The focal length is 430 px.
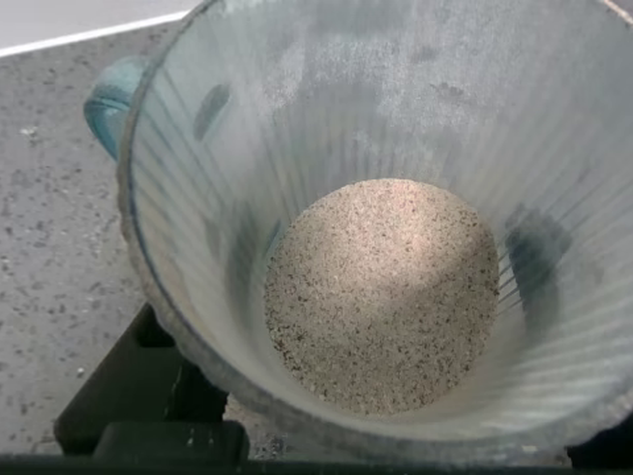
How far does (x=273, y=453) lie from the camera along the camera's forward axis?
14.7 cm

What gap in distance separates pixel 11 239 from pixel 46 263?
22mm

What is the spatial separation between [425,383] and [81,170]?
18.0 cm

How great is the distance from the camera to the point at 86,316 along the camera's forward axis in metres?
0.175

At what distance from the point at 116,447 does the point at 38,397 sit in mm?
128

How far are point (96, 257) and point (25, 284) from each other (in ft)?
0.096

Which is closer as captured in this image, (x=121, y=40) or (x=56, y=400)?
(x=56, y=400)

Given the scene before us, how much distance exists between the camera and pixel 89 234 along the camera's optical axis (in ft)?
0.628

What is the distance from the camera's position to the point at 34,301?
0.586 feet

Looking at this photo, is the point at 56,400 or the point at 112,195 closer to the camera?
the point at 56,400

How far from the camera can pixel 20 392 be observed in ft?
0.534

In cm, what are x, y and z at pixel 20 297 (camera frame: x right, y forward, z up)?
(-12.0, 17.9, -2.4)

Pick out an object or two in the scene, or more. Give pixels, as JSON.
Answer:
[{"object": "cup", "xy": [615, 172]}]

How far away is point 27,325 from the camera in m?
0.174

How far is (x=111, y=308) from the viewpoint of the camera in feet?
0.576

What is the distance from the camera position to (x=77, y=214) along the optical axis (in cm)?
19.6

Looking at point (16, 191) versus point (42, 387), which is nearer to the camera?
point (42, 387)

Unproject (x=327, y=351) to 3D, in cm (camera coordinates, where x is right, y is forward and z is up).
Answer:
(0.4, 14.5, -3.9)
